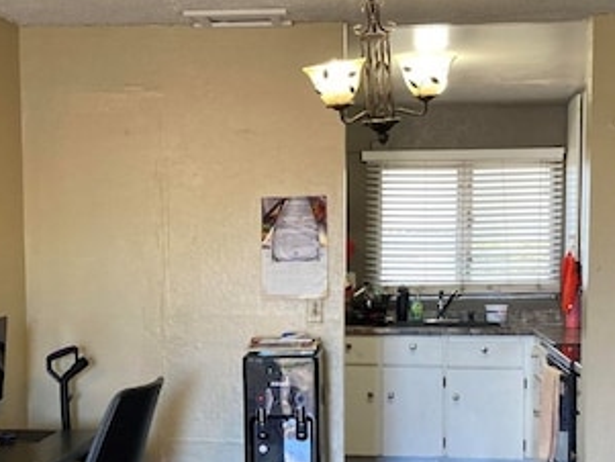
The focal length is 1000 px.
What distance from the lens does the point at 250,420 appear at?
3.76m

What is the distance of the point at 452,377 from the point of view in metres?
6.07

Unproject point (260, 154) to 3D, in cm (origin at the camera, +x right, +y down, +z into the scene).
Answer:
(-19, -31, 412)

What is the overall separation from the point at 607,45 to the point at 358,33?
39.7 inches

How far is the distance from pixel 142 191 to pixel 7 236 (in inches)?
22.6

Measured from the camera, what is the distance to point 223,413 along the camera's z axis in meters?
4.14

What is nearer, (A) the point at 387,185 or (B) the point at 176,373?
(B) the point at 176,373

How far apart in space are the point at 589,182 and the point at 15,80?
2.35 m

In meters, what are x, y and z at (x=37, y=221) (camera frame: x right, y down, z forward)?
(-1.13, -0.04, 4.21)

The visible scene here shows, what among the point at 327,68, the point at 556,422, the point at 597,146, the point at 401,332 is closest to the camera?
the point at 327,68

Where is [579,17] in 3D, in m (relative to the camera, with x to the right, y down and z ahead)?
(1.05, -0.82, 4.00)

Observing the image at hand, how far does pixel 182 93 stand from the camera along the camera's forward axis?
416 cm

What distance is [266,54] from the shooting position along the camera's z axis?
4.13 meters

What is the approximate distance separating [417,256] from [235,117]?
2866mm

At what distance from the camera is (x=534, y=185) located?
6679mm

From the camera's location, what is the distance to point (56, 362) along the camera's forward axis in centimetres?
419

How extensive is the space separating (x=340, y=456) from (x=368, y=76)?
157cm

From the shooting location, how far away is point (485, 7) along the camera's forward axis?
150 inches

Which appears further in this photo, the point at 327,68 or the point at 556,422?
the point at 556,422

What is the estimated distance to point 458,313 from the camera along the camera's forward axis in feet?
21.9

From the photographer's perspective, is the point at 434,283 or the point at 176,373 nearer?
the point at 176,373

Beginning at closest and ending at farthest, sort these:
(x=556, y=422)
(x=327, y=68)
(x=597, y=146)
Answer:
(x=327, y=68) → (x=597, y=146) → (x=556, y=422)

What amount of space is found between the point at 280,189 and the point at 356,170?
271 centimetres
